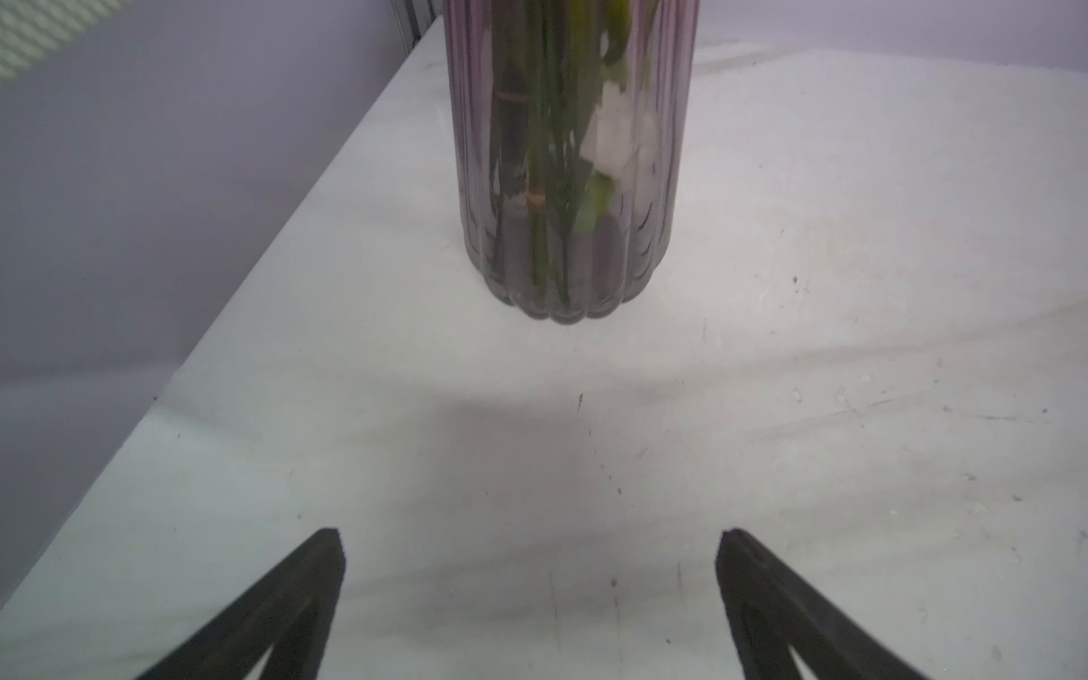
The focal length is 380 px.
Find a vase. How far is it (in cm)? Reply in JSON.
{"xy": [565, 177], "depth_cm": 12.7}
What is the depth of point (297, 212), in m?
0.250
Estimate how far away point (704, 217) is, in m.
0.224
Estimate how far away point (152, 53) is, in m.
0.190
